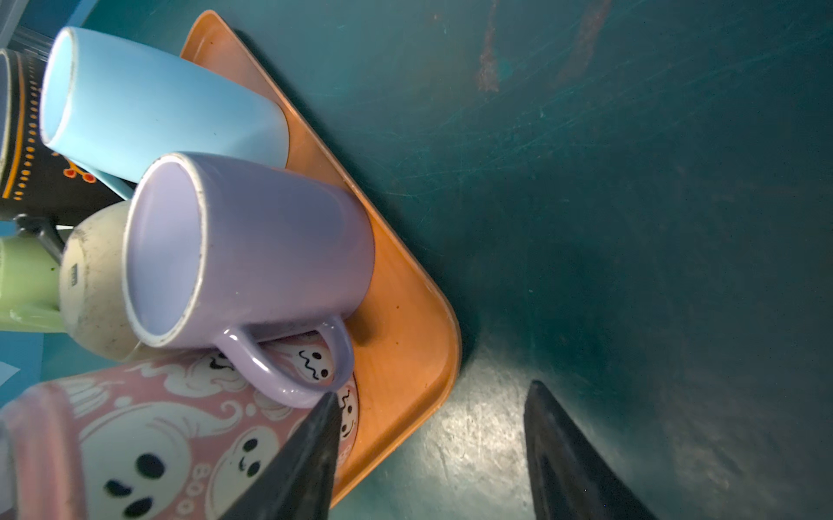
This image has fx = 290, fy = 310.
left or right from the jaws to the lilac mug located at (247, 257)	left
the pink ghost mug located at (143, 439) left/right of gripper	left
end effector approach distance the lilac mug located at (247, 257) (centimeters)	3.6
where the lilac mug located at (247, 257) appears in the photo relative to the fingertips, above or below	above
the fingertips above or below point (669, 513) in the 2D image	above
